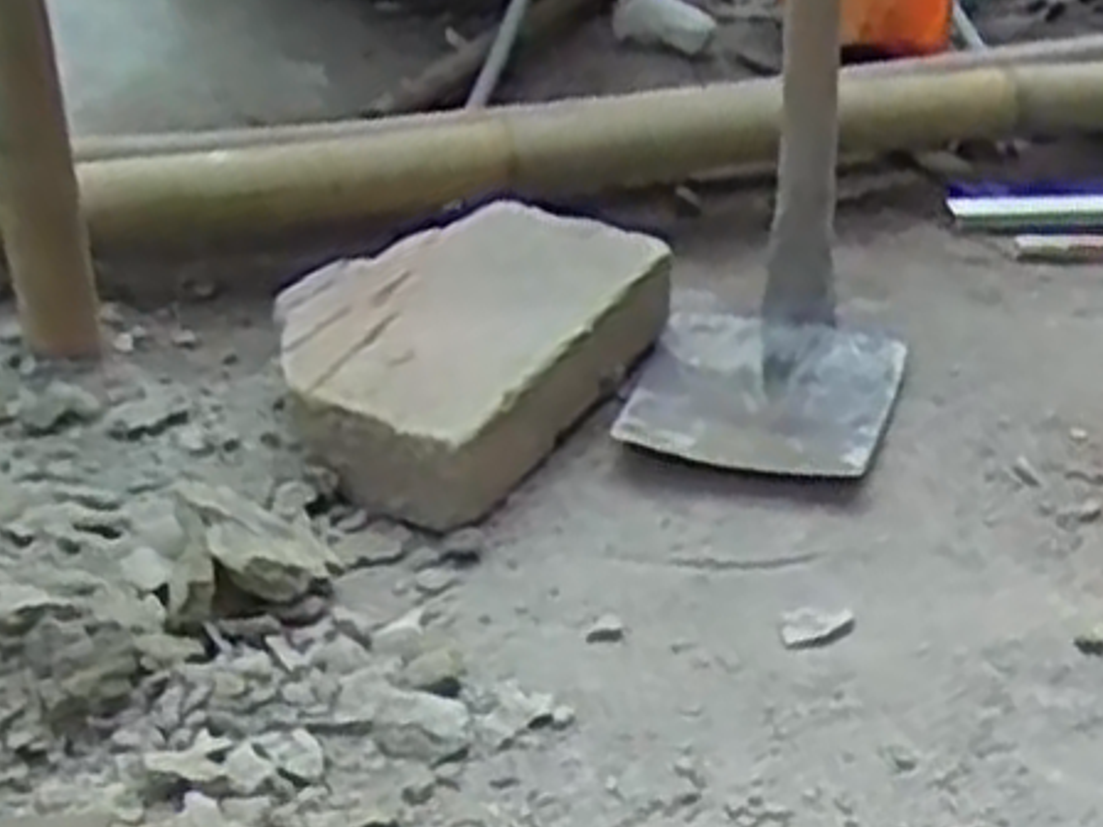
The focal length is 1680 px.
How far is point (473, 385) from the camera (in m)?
1.082
